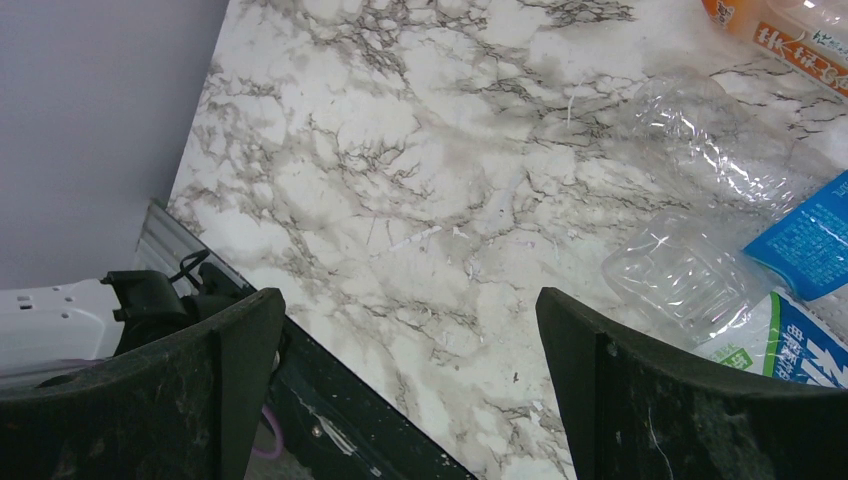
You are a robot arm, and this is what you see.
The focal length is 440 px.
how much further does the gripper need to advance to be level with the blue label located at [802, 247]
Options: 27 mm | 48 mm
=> 48 mm
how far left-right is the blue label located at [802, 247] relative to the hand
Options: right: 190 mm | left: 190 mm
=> right: 190 mm
